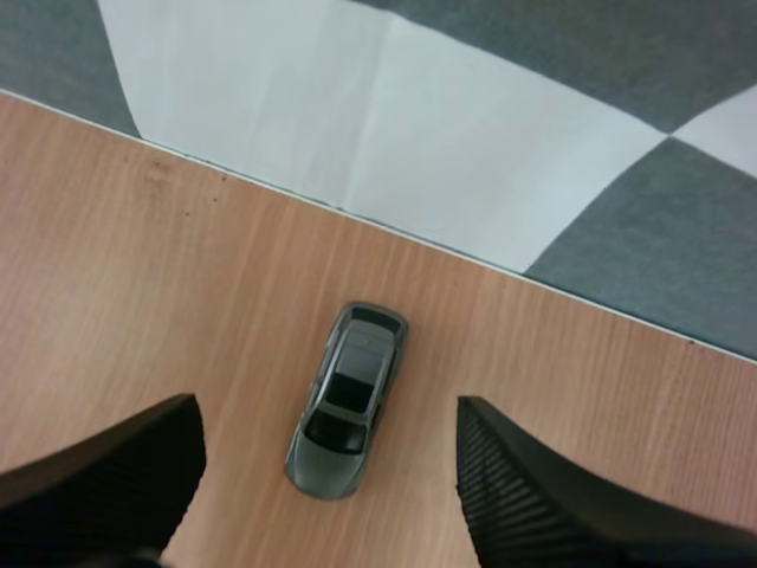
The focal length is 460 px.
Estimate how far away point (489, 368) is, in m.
0.177
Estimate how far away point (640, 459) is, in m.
0.179
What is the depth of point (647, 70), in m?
0.096
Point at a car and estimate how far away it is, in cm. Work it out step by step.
Location: (335, 432)
Edges: (314, 496), (378, 306)
Span in pixels = √((378 − 314)² + (496 − 306)²) = 200 px
True span ≈ 6.6 cm
Depth = focal length × true span ÷ span in pixels = 460 × 6.6 ÷ 200 = 15.2 cm
